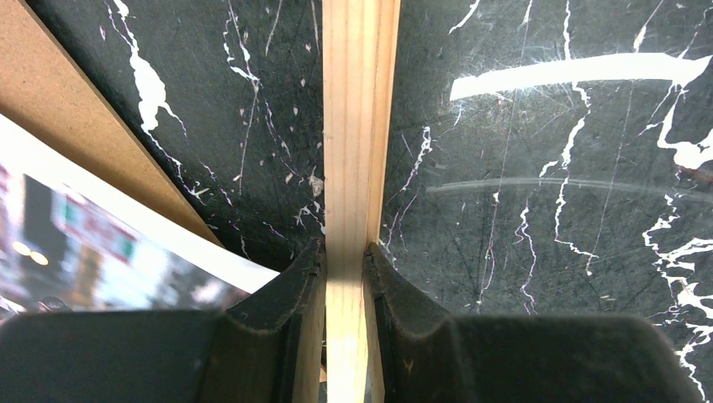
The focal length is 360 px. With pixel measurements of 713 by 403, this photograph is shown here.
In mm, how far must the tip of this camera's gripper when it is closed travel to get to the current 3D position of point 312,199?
24

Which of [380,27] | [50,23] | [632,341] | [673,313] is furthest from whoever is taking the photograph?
[673,313]

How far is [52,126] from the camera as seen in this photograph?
136mm

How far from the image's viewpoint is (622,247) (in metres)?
0.14

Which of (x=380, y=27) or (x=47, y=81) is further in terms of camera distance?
(x=47, y=81)

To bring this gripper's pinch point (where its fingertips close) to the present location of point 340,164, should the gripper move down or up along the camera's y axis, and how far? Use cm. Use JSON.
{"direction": "up", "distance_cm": 3.1}

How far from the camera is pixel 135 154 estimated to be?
138mm

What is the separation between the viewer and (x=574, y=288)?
160 mm

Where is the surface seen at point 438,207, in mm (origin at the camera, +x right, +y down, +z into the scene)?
(35, 1, 144)

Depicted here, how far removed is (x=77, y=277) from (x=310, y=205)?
0.13 m

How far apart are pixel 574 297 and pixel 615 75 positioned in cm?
10.0

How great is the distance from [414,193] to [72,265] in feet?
0.56

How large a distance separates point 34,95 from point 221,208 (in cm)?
7.7

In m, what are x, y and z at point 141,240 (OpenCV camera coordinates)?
(-0.087, 0.015, 0.151)

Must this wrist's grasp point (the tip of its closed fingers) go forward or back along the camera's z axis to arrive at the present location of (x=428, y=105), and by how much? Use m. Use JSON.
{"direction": "back", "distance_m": 0.028}

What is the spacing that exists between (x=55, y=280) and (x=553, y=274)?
24.5 cm

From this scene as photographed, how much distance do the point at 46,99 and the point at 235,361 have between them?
0.15 m

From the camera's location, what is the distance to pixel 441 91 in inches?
4.66

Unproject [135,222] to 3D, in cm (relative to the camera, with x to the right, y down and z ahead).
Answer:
(-8.5, 0.7, 14.4)

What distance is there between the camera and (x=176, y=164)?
0.477 ft

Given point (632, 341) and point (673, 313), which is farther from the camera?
point (673, 313)

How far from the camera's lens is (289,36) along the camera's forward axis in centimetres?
11.3

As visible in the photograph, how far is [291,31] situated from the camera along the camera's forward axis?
0.11 m

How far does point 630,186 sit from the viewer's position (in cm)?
13.0

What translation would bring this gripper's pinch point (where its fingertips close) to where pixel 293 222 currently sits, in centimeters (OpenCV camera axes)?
(-2.2, -1.0, 0.6)

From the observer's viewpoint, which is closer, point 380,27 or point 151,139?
point 380,27

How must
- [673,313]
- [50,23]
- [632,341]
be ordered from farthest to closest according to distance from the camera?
[673,313] > [50,23] > [632,341]
